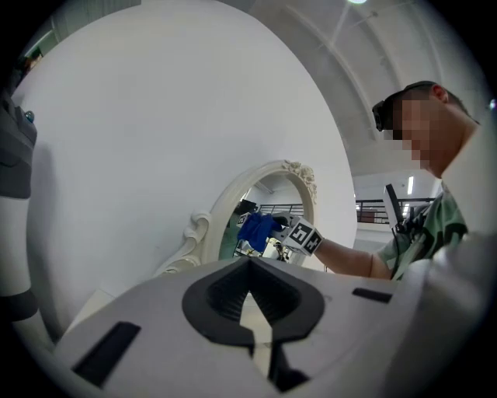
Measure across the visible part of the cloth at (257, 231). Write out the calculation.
Physical size ≈ 13.0 cm
Opposite edges: (250, 245), (269, 214)
Size in the image = √((269 - 250)² + (245 - 214)²) = 36 px
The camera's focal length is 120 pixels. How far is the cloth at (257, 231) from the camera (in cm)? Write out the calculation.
Distance = focal length · physical size / size in the image = 120 · 13.0 / 36 = 43.3 cm
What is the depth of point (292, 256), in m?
0.546
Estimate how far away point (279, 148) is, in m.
0.502
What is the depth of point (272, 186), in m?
0.495
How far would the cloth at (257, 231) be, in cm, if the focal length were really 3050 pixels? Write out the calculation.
Distance = focal length · physical size / size in the image = 3050 · 13.0 / 36 = 1101.4 cm
